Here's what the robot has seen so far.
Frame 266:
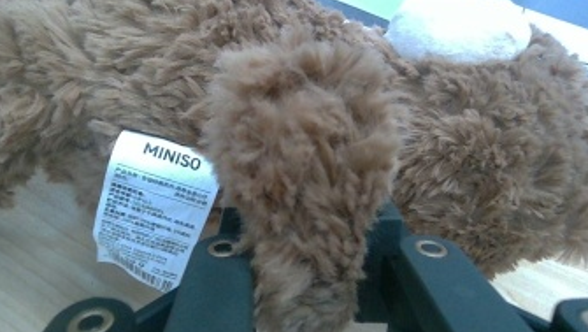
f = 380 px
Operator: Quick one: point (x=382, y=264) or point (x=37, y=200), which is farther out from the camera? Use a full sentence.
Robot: Depth comparison of point (x=37, y=200) and point (x=382, y=264): the farther is point (x=37, y=200).
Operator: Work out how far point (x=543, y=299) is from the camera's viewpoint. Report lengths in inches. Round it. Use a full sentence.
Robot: Seen from the camera, point (x=543, y=299) lies at a depth of 10 in.
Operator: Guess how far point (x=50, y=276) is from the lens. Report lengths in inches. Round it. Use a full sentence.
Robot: Point (x=50, y=276) sits 8 in from the camera.
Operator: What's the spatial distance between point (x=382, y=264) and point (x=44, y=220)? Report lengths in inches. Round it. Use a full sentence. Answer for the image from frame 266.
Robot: A string stretched from point (x=382, y=264) to point (x=44, y=220) would measure 9 in.
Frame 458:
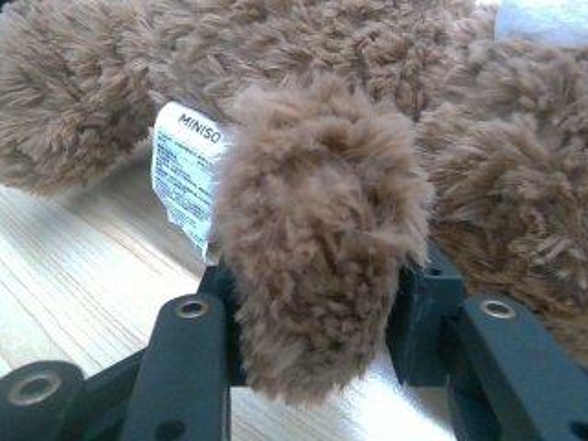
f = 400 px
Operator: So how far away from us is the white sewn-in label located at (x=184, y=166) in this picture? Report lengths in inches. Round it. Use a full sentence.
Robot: From the viewpoint of this photo, the white sewn-in label located at (x=184, y=166) is 6 in away.
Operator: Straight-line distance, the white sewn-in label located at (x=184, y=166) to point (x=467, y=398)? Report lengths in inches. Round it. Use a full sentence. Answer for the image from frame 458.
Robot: As the crow flies, the white sewn-in label located at (x=184, y=166) to point (x=467, y=398) is 5 in.
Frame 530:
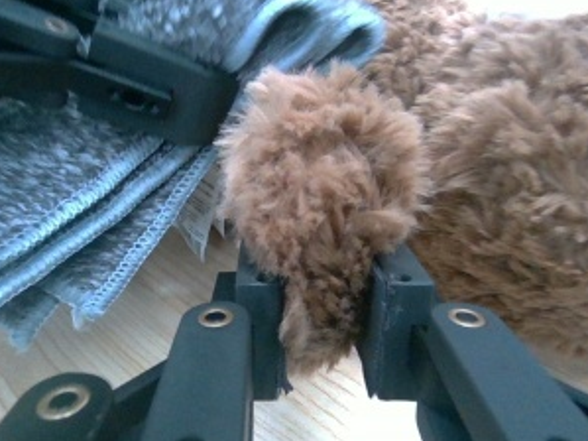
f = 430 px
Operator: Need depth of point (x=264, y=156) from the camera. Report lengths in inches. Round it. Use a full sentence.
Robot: The estimated depth of point (x=264, y=156) from the camera is 3 in.
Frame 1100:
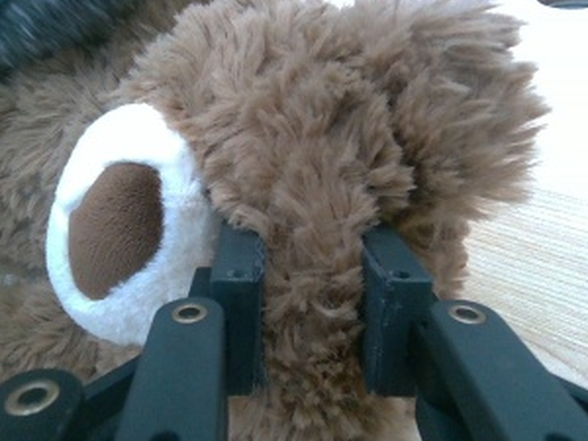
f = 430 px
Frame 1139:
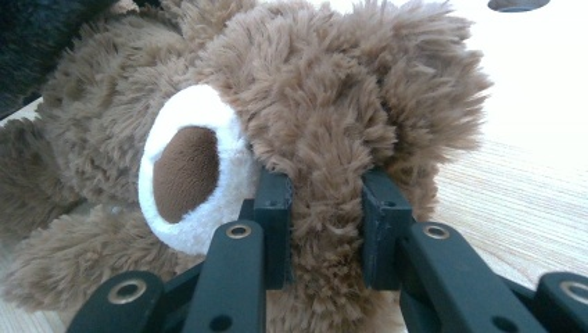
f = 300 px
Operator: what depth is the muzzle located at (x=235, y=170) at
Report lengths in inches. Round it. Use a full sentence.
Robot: The muzzle located at (x=235, y=170) has a depth from the camera of 4 in.
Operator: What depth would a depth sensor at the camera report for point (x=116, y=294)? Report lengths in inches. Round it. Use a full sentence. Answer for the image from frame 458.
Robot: The camera is separated from point (x=116, y=294) by 7 in.
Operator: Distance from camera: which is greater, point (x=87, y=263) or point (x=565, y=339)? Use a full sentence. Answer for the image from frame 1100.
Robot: Of the two, point (x=87, y=263) and point (x=565, y=339), the farther is point (x=565, y=339).
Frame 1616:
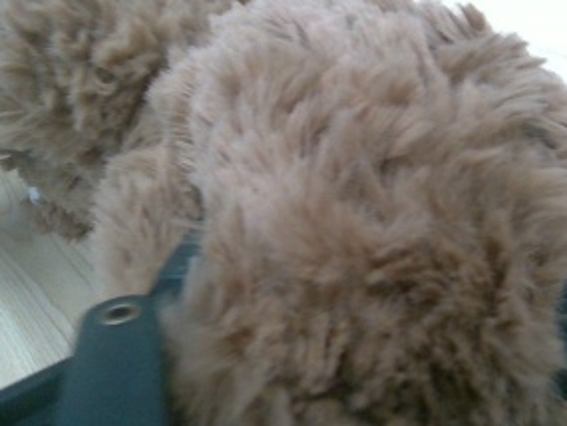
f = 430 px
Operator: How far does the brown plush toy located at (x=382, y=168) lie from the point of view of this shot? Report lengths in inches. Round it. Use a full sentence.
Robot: The z-distance from the camera to the brown plush toy located at (x=382, y=168) is 3 in.
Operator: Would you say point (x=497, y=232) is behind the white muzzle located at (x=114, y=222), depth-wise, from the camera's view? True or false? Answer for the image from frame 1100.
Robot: true
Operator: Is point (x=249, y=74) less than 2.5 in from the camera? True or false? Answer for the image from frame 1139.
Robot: false
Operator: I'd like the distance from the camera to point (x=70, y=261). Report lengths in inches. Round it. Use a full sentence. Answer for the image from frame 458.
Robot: The distance between the lens and point (x=70, y=261) is 8 in.
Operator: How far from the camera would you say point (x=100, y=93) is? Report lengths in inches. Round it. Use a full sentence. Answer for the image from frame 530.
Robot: Point (x=100, y=93) lies at roughly 5 in from the camera.
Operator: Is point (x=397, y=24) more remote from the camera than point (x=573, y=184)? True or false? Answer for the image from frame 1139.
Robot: false
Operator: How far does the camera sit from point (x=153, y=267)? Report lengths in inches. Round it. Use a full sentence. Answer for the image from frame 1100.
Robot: Point (x=153, y=267) has a depth from the camera of 4 in.
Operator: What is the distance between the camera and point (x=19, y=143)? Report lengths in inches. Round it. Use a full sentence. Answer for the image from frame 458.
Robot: As far as I can tell, point (x=19, y=143) is 7 in from the camera.
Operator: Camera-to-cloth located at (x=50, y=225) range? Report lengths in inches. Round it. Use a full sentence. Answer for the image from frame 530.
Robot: The camera is separated from the cloth located at (x=50, y=225) by 5 in.
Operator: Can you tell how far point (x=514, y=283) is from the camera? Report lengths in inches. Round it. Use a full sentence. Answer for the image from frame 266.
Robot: The photo places point (x=514, y=283) at a depth of 10 in.
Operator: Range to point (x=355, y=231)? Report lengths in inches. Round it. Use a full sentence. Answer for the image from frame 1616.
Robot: Looking through the camera, point (x=355, y=231) is about 3 in away.
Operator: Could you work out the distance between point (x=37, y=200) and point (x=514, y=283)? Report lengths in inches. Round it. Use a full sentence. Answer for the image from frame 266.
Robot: The 3D distance between point (x=37, y=200) and point (x=514, y=283) comes to 12 in.
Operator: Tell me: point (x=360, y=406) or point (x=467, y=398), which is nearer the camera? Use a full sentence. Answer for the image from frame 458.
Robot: Comparing point (x=360, y=406) with point (x=467, y=398), the nearer to the camera is point (x=467, y=398).
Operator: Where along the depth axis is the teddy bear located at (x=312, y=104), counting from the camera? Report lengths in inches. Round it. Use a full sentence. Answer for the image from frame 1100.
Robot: The teddy bear located at (x=312, y=104) is at a depth of 3 in.
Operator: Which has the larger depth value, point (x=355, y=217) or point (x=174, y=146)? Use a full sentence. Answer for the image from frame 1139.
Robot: Between point (x=355, y=217) and point (x=174, y=146), the greater distance from the camera belongs to point (x=174, y=146).
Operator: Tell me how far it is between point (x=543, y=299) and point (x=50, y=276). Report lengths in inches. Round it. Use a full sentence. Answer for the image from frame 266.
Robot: From point (x=543, y=299) to point (x=50, y=276) it is 12 in.
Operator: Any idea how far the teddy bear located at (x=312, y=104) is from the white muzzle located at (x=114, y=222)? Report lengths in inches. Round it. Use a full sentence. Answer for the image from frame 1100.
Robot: The estimated distance from the white muzzle located at (x=114, y=222) to the teddy bear located at (x=312, y=104) is 2 in.
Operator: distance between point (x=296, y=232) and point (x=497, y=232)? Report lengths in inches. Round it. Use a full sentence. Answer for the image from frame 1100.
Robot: Between point (x=296, y=232) and point (x=497, y=232), the distance is 5 in.
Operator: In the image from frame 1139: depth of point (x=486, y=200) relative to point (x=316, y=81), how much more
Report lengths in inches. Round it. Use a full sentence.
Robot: From the camera, point (x=486, y=200) is more distant than point (x=316, y=81) by 3 in.
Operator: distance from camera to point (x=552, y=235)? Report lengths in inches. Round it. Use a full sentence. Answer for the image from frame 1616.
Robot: The estimated depth of point (x=552, y=235) from the camera is 3 in.
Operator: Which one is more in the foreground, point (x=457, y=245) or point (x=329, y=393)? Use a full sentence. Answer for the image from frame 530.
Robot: Of point (x=457, y=245) and point (x=329, y=393), the camera is closer to point (x=457, y=245).
